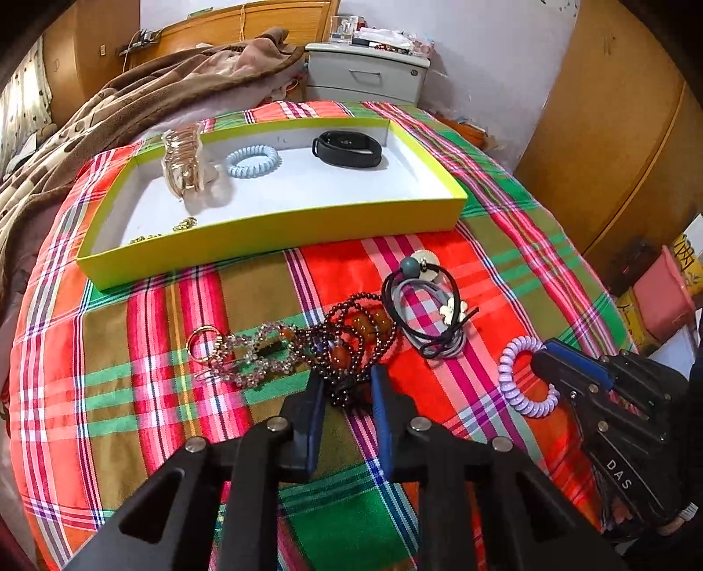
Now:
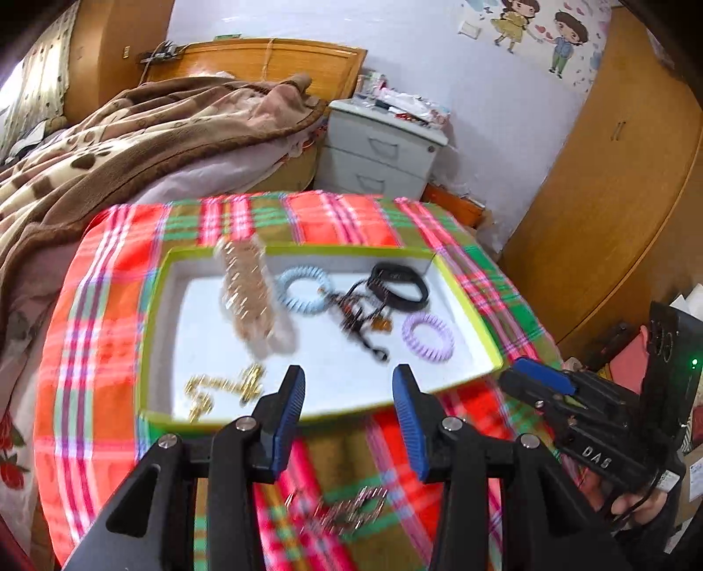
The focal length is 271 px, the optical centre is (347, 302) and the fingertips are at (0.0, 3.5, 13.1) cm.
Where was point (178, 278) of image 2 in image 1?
[141, 178]
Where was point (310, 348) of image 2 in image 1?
[246, 197]
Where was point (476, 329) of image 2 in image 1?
[433, 170]
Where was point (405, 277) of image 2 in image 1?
[358, 143]
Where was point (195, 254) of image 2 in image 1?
[154, 156]
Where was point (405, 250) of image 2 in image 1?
[354, 118]
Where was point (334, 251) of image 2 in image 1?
[280, 126]
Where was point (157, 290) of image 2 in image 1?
[119, 184]
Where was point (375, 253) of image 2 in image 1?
[323, 123]
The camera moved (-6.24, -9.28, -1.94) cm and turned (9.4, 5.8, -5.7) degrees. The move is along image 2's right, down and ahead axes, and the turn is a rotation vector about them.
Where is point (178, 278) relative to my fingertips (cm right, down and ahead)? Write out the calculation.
Same point in image 1: (141, 178)
Lens distortion: too large to triangulate
Depth by eye ≈ 21.4 cm
Right of the camera ≈ -15.6 cm
Down from the camera ≈ -2.2 cm
From the fingertips = (right, down, depth) − fingertips = (-15.6, -2.2, 21.4) − (0.0, 3.5, 13.1) = (-15.6, -5.7, 8.3) cm
Would the fingertips close on that exact spot? no
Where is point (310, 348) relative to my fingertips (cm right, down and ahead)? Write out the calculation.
Same point in image 1: (246, 197)
Lens distortion: too large to triangulate
Depth by eye ≈ 20.9 cm
Right of the camera = (x − centre x) × depth / focal length = (310 − 347) × 20.9 / 271 = -2.9 cm
Down from the camera = (y − centre y) × depth / focal length = (348 − 302) × 20.9 / 271 = 3.5 cm
From the fingertips = (right, down, depth) − fingertips = (-2.9, 3.5, 20.9) − (0.0, 3.5, 13.1) = (-2.9, 0.0, 7.8) cm
Would the fingertips close on that exact spot? no
